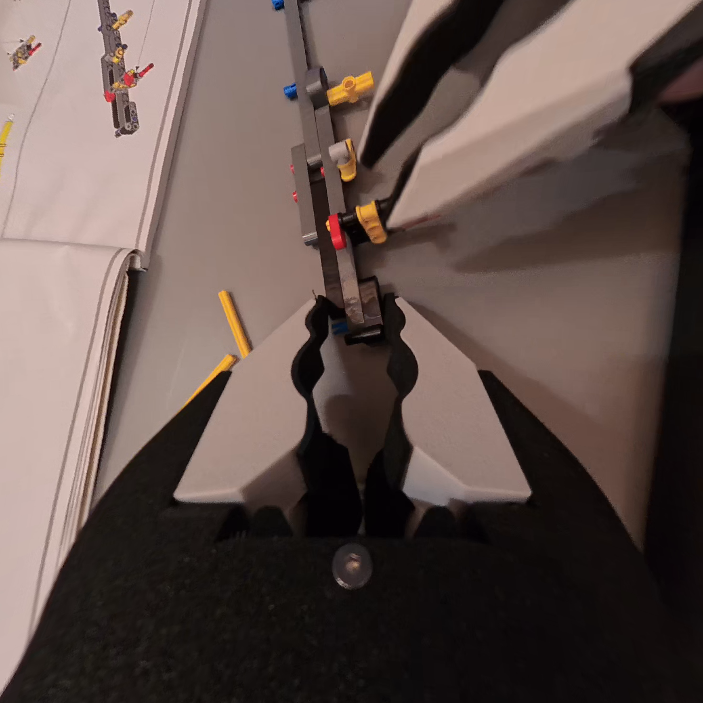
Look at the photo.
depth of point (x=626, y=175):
13.9 centimeters.
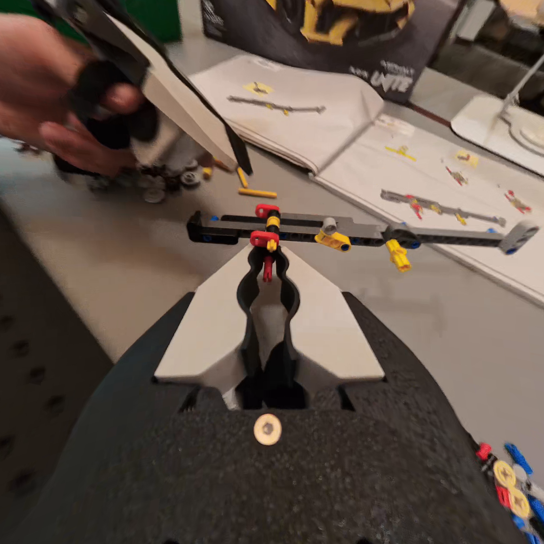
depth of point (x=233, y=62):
38.0 centimeters.
